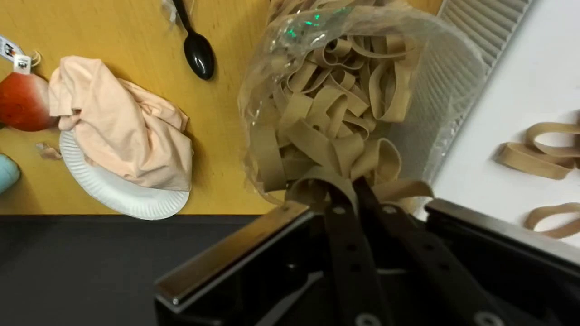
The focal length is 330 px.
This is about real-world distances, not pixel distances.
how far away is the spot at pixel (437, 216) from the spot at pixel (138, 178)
About 43.1 cm.
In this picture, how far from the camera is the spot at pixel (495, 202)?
Estimated at 30.1 cm.
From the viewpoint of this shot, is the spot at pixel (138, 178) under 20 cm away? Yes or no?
no
